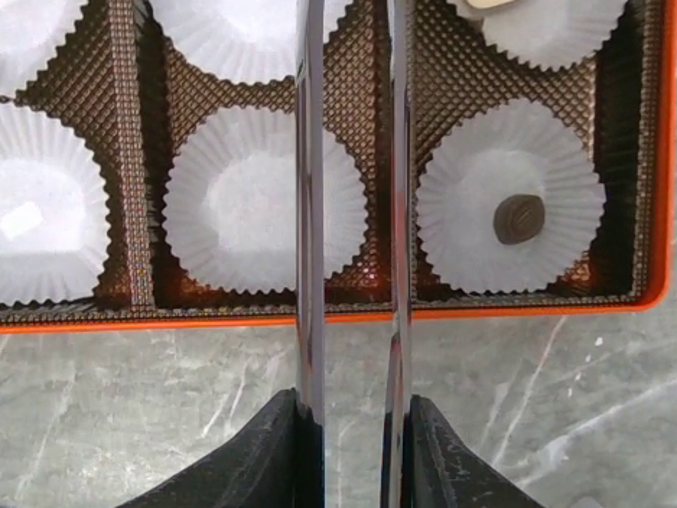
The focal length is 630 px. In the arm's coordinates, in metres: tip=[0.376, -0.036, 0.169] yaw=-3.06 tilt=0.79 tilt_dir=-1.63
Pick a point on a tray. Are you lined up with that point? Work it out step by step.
Tray: pixel (117, 85)
Spot straight below the gripper: (327, 336)
Error right in the picture ≈ -0.080 m
Error up in the picture ≈ 0.100 m
Picture right, in the arm's axes = (cos(yaw), sin(yaw)) = (cos(-3.06), sin(-3.06)) = (-0.997, -0.082)
Picture up, in the arm's axes = (-sin(yaw), cos(yaw)) = (0.082, -0.997)
Move = error right · picture right + error up · picture up = -0.080 · (-0.997, -0.082) + 0.100 · (0.082, -0.997) = (0.088, -0.093) m
New position = tip + move = (0.376, -0.036) + (0.088, -0.093) = (0.464, -0.129) m
Length of the move = √(0.088² + (-0.093)²) = 0.128 m
Lined up (within 0.02 m)? 0.128 ≥ 0.02, so no
